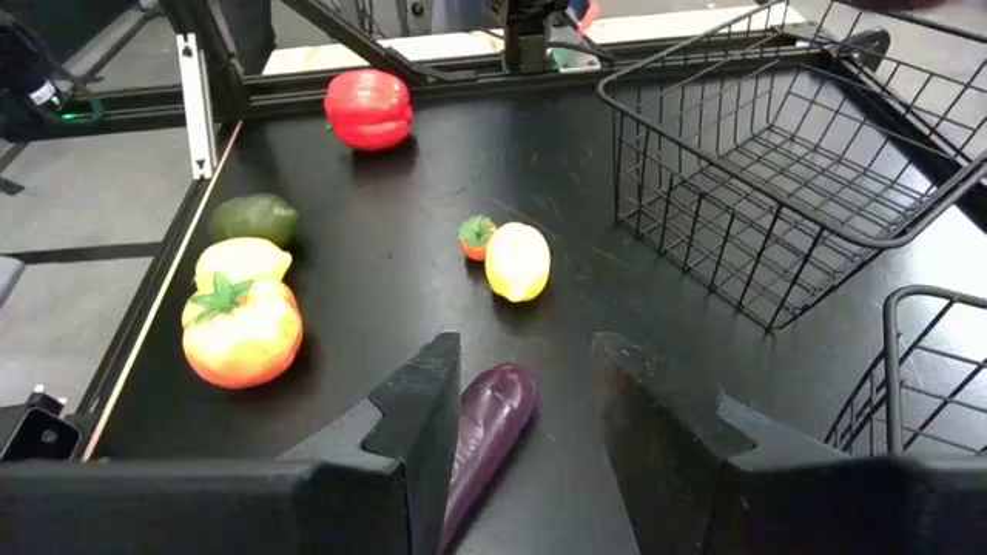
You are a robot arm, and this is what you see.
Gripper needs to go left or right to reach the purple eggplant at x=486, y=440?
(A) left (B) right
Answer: A
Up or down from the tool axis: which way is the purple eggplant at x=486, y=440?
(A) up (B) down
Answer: B
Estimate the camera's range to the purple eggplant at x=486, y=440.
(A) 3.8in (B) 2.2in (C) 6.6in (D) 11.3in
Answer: D
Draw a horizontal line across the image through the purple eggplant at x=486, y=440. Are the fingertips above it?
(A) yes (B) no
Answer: A
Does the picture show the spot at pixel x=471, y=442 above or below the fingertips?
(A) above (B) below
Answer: B
